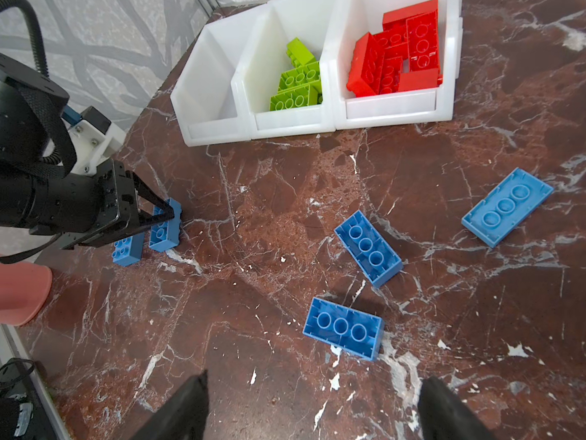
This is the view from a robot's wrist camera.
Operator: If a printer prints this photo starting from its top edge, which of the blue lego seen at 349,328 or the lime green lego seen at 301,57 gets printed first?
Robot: The lime green lego
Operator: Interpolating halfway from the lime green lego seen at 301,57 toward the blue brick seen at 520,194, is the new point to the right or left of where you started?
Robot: Right
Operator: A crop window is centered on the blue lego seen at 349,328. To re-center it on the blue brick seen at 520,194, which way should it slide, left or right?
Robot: Right
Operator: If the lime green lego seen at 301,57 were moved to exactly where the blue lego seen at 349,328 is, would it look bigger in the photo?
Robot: Yes
